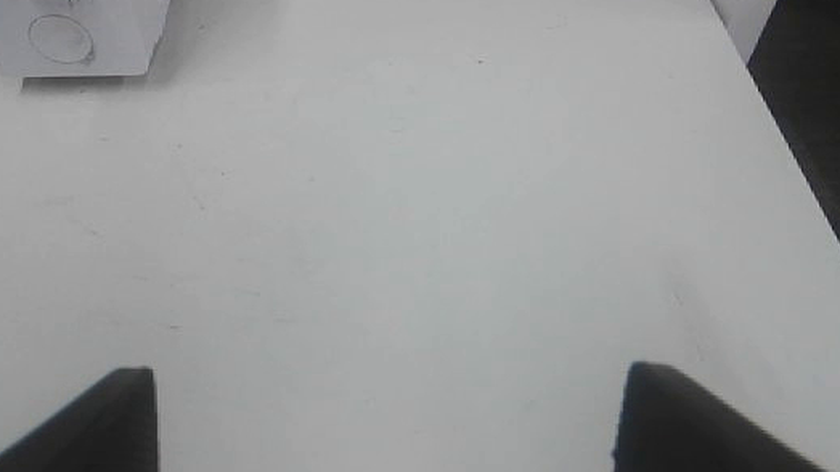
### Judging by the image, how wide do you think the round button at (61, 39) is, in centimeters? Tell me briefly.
Width-wise, the round button at (61, 39) comes in at 3.7 centimeters.

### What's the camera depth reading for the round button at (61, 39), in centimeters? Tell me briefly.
The range from the camera to the round button at (61, 39) is 48.6 centimeters.

